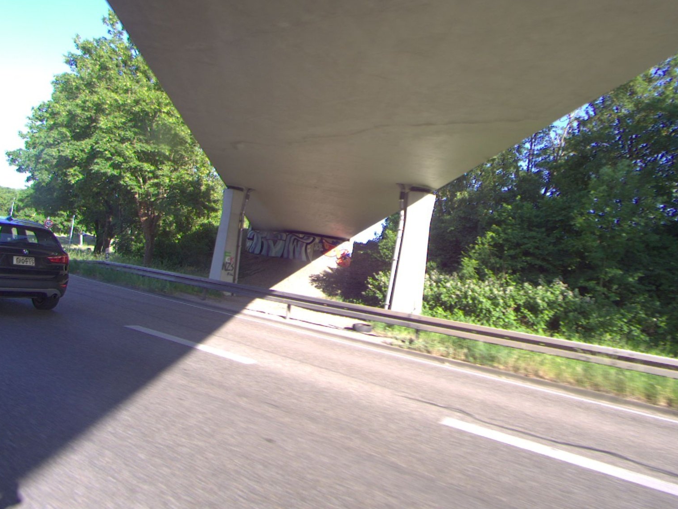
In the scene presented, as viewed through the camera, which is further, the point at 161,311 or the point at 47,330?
the point at 161,311

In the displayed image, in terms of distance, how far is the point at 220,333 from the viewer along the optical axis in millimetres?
8866

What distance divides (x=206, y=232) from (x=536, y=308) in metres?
25.6

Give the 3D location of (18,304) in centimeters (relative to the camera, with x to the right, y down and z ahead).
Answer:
(-486, 73, 687)

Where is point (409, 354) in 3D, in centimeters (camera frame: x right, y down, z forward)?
(148, 201, 908)

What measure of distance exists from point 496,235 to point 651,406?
15959mm

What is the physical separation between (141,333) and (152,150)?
1764 cm

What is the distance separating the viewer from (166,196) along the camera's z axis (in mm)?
26367

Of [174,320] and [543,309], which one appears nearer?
[174,320]

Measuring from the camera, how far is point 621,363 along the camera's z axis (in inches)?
288

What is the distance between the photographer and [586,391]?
7187 mm

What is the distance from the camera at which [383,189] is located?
1640 cm

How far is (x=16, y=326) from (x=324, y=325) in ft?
23.2

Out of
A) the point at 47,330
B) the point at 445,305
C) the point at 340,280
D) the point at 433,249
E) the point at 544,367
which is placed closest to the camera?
the point at 47,330

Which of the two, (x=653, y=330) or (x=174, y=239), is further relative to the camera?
(x=174, y=239)

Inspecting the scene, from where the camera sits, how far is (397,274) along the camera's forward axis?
15.2 metres

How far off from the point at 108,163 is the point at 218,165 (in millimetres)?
7451

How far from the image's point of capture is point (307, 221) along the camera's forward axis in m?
28.4

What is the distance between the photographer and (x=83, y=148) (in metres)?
22.2

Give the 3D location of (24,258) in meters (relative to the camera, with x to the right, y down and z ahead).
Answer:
(-4.78, 0.07, 6.90)

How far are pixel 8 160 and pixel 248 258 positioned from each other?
23814 millimetres

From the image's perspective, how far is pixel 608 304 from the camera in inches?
690

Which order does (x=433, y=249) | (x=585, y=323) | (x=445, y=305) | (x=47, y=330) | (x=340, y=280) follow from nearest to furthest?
(x=47, y=330), (x=585, y=323), (x=445, y=305), (x=433, y=249), (x=340, y=280)
